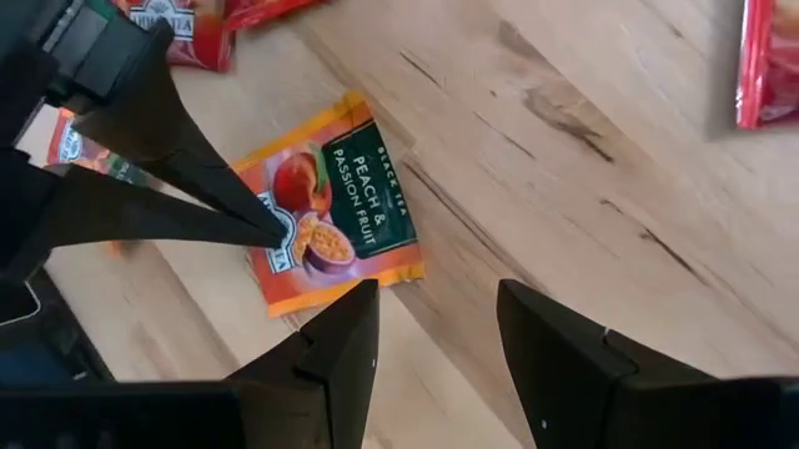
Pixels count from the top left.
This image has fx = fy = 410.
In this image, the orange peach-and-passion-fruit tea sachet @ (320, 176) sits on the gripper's left.
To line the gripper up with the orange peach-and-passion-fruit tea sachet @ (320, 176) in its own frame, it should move 0.04 metres left and 0.02 metres up.
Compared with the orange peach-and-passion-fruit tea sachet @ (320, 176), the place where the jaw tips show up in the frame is lower.
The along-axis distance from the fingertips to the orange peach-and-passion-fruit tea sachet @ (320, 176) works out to 0.05 metres.
